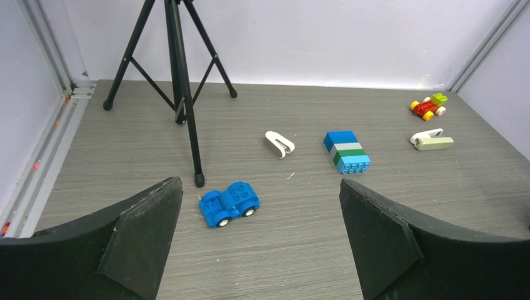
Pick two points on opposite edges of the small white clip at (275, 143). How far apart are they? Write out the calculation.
Physical span ≈ 6.4 cm
Edge pixels: (265, 137), (290, 153)
Span in the image = sqrt((290 - 265)^2 + (153 - 137)^2) = 30 px
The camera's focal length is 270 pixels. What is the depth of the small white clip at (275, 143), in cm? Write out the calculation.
Distance = focal length * physical span / span in the image = 270 * 6.4 / 30 = 57.6 cm
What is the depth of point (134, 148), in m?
0.536
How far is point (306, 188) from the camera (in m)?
0.533
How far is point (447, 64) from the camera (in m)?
0.866
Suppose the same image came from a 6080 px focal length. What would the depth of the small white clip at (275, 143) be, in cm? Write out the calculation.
Distance = focal length * physical span / span in the image = 6080 * 6.4 / 30 = 1297.1 cm
